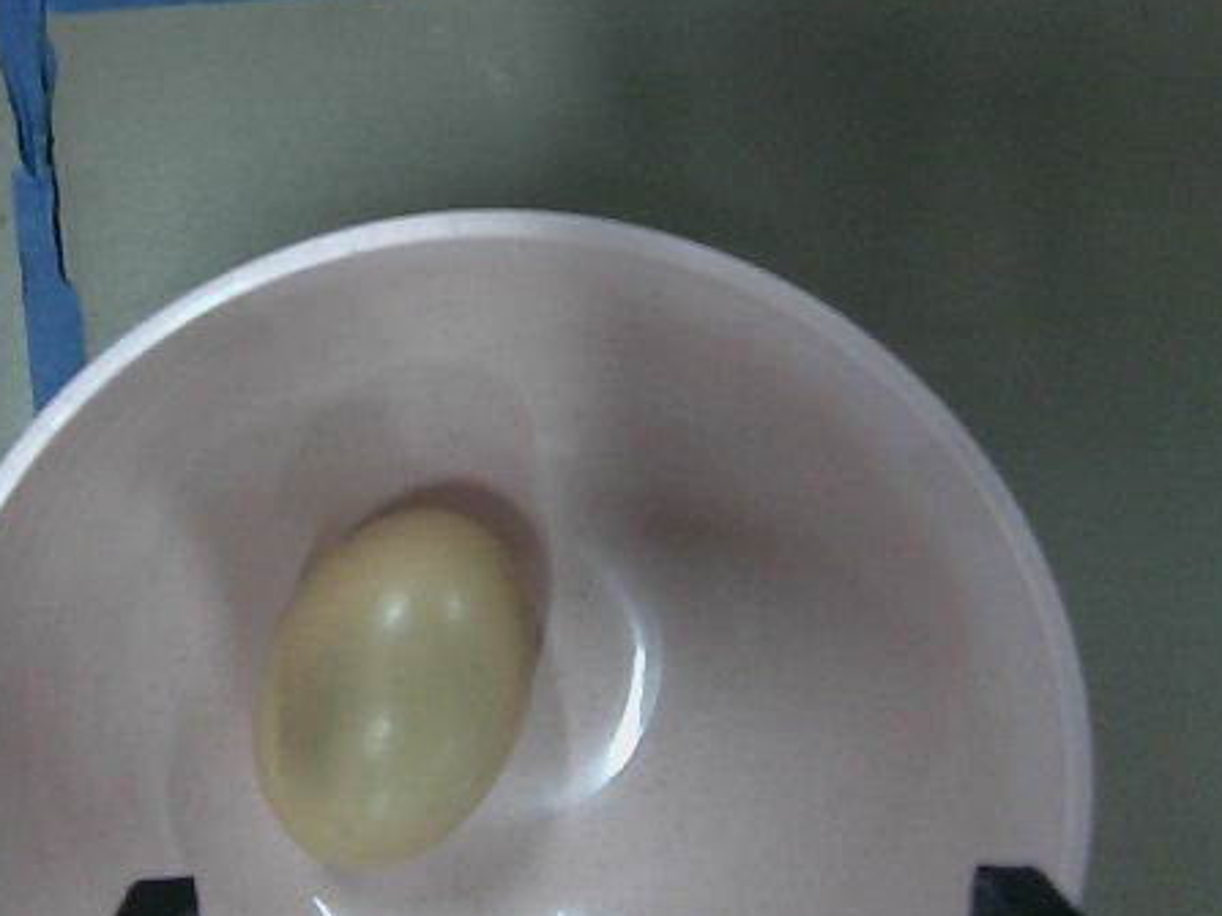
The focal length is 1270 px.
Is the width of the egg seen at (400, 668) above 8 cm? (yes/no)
no
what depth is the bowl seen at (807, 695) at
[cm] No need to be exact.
21 cm
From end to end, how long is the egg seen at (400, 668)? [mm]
57 mm
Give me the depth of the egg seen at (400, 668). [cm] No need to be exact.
19 cm
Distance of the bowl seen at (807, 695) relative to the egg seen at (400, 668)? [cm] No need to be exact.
7 cm
